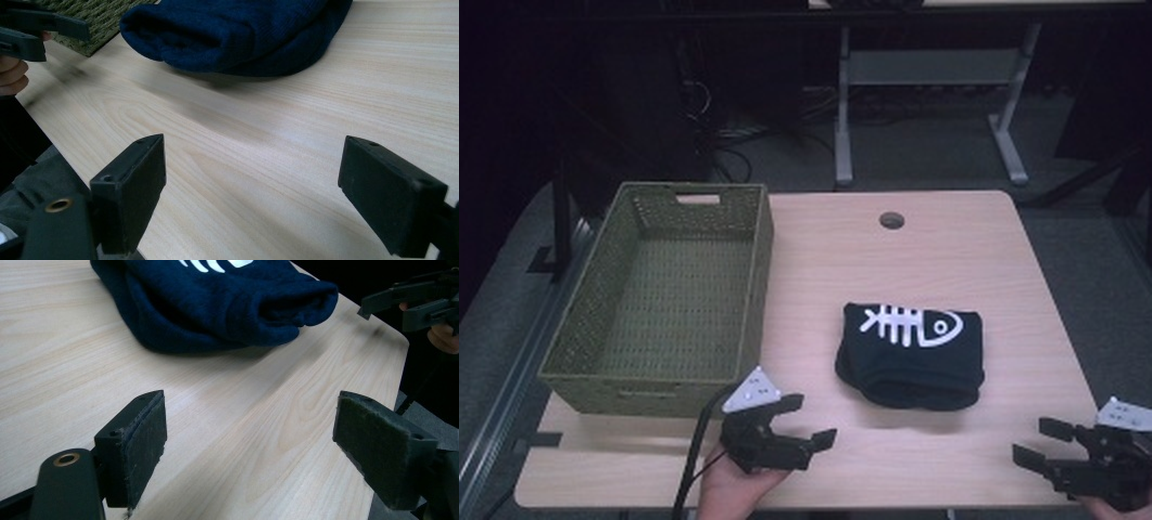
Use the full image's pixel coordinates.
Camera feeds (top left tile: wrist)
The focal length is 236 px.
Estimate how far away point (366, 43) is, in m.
0.173
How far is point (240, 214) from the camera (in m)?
0.135
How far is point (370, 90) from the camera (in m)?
0.150
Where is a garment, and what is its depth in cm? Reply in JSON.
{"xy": [238, 33], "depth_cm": 14.7}
